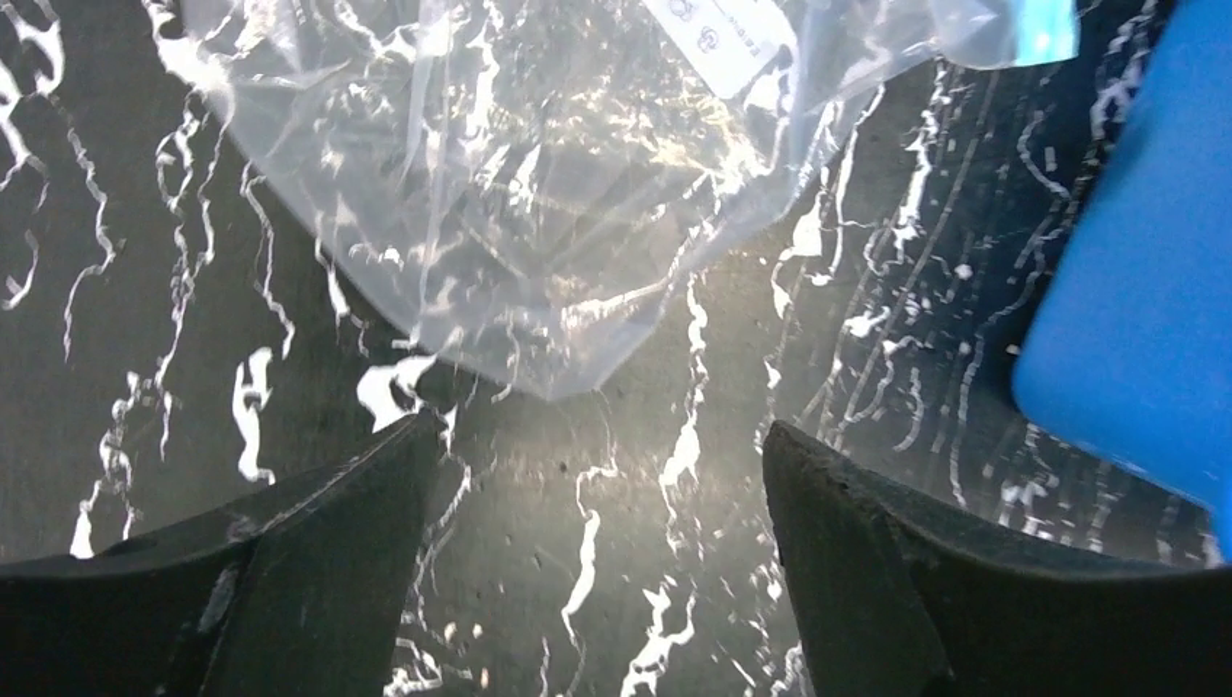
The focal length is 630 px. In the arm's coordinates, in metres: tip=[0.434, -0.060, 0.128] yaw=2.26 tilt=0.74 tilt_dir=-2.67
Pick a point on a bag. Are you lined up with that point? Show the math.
Bag: at (523, 151)
Where the gripper would land if lowered vertically: (549, 359)
Gap right in the picture ≈ -0.009 m
Gap up in the picture ≈ 0.083 m
Picture right, in the arm's axes = (cos(yaw), sin(yaw)) = (cos(2.26), sin(2.26)) = (-0.636, 0.772)
Picture up, in the arm's axes = (-sin(yaw), cos(yaw)) = (-0.772, -0.636)
Move = gap right * picture right + gap up * picture up = -0.009 * (-0.636, 0.772) + 0.083 * (-0.772, -0.636) = (-0.058, -0.060) m
Goal = tip + move = (0.434, -0.060) + (-0.058, -0.060) = (0.376, -0.120) m
Length of the move = sqrt((-0.058)^2 + (-0.060)^2) = 0.083 m
Lined up (within 0.02 m)? 0.083 >= 0.02, so no
